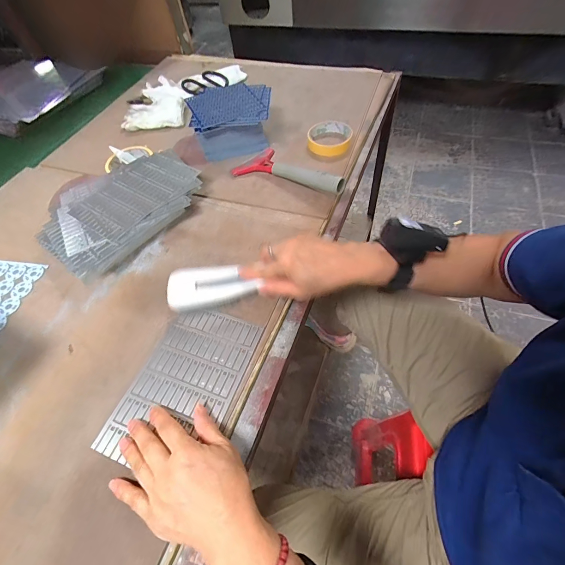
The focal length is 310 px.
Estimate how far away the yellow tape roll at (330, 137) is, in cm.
60.1
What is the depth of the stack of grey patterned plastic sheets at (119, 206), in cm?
52.5
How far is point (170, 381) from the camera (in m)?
0.36
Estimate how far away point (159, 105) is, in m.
0.73
